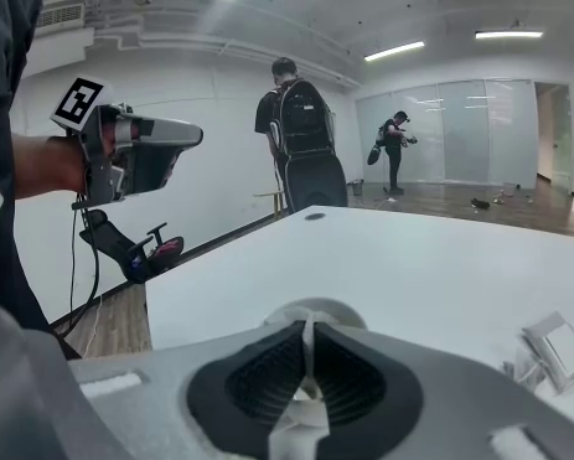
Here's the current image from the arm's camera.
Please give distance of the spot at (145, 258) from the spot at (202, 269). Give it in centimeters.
136.4
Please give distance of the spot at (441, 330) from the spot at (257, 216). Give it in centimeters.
307.4
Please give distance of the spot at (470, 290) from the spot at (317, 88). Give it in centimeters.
466.1
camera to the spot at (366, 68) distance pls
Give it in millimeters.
3577
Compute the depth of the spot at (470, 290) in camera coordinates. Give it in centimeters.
16.5
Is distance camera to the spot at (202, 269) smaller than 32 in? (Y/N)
Y
